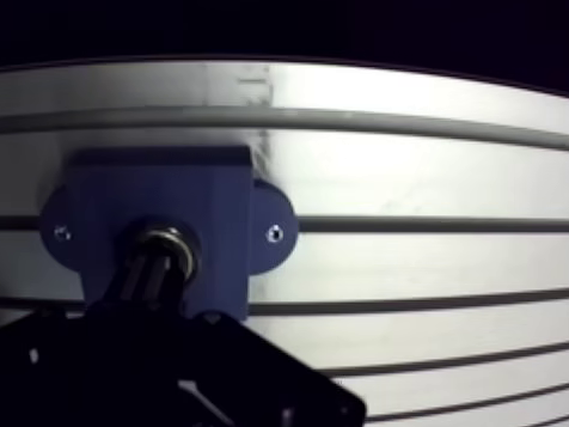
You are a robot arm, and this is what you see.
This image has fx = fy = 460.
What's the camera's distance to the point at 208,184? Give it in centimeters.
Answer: 17.4 centimeters
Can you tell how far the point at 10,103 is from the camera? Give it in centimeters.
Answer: 17.0 centimeters
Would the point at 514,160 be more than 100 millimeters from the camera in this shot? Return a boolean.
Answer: true
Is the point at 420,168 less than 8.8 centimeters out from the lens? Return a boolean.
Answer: false
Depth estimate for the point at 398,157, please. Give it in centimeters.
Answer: 20.5 centimeters
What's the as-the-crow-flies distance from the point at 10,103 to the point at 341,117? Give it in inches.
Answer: 5.8 inches
